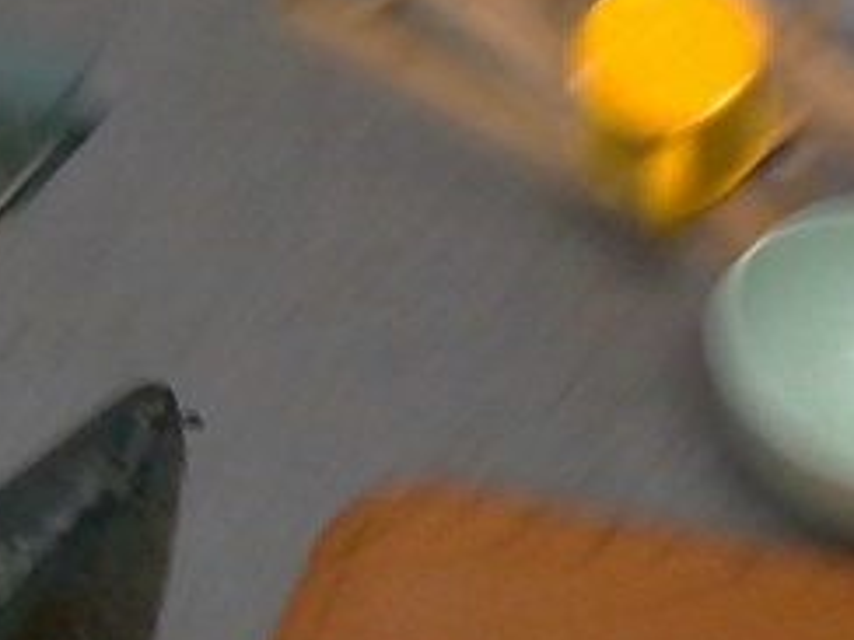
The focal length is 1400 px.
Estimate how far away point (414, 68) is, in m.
0.653
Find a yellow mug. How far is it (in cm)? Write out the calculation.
Position in the image: (673, 47)
Edge pixels: (574, 98), (765, 83)
Size in the image = sqrt((765 - 574)^2 + (98 - 83)^2) = 192 px
Real size: about 7.2 cm
Distance = focal length * real size / size in the image = 1400 * 7.2 / 192 = 52.5 cm
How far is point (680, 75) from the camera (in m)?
0.506
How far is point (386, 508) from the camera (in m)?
0.447
